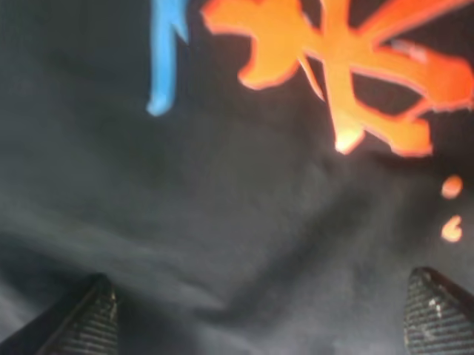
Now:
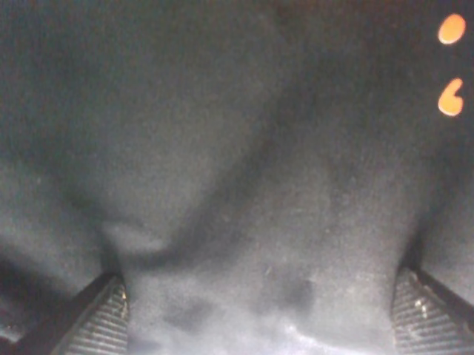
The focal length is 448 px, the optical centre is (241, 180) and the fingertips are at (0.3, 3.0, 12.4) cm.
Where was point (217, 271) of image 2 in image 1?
[263, 332]
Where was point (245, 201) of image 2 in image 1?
[288, 285]
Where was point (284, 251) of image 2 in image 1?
[316, 324]
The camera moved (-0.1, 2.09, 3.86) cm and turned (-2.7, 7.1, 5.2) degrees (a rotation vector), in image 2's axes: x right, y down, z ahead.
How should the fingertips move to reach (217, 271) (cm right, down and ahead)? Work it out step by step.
Match in image 1: (263, 332)
Lens distortion: small
Without the rotation = (263, 332) rotated by (2.7, -7.1, -5.2) degrees = (220, 309)
Disparity in y = 309 - 271 = 38 px
Pixels from centre = 309 - 180 = 129 px
Depth = (focal length * move down - pixels from centre * move ahead) / disparity = (448 * 2.09 - 129 * 3.86) / 38 = (936.32 - 497.94) / 38 = 438.38 / 38 = 11.5 cm
Right of the camera = (x - centre x) * depth / focal length = (217 - 241) * 11.5 / 448 = -0.6 cm
Down from the camera = (y - centre y) * depth / focal length = (271 - 180) * 11.5 / 448 = 2.3 cm
Offset = (right, down, depth) - fingertips = (-0.6, 2.3, 11.5) - (0.3, 3.0, 12.4) = (-0.9, -0.7, -0.9) cm
Is that point where the fingertips would close? yes
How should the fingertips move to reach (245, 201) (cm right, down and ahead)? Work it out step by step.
Match in image 1: (288, 285)
Lens distortion: small
Without the rotation = (288, 285) rotated by (2.7, -7.1, -5.2) degrees = (240, 260)
Disparity in y = 260 - 201 = 59 px
Pixels from centre = 260 - 180 = 80 px
Depth = (focal length * move down - pixels from centre * move ahead) / disparity = (448 * 2.09 - 80 * 3.86) / 59 = (936.32 - 308.8) / 59 = 627.52 / 59 = 10.6 cm
Right of the camera = (x - centre x) * depth / focal length = (245 - 241) * 10.6 / 448 = 0.1 cm
Down from the camera = (y - centre y) * depth / focal length = (201 - 180) * 10.6 / 448 = 0.5 cm
Offset = (right, down, depth) - fingertips = (0.1, 0.5, 10.6) - (0.3, 3.0, 12.4) = (-0.2, -2.5, -1.8) cm
Is that point where the fingertips would close? no
